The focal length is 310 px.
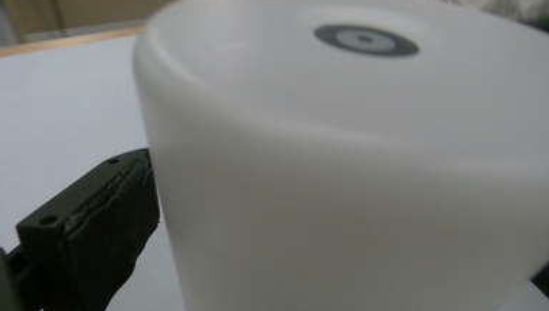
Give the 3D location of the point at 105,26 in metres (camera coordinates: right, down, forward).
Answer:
(-0.754, -0.577, 1.401)

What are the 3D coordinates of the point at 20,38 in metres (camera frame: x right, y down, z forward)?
(-1.051, -0.487, 1.303)

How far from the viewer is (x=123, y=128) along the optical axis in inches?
9.21

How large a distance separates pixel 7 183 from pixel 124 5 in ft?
4.81

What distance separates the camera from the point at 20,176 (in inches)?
7.51

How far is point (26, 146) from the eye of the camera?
21.3cm

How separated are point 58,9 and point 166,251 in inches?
61.17

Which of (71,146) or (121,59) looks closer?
(71,146)

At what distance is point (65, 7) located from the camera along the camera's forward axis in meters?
1.30

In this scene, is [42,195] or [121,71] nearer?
[42,195]

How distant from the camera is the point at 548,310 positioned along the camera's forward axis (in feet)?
0.47

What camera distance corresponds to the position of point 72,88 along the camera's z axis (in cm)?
27.6

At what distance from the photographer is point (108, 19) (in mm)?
1385

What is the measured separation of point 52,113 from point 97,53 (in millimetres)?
119

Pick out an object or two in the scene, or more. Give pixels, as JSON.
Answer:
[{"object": "cylinder", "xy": [349, 138]}]

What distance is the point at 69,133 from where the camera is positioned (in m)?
0.23

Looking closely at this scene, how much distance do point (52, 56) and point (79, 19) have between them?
1.28 metres

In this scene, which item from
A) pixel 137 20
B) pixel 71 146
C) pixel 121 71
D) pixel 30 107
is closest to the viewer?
pixel 71 146
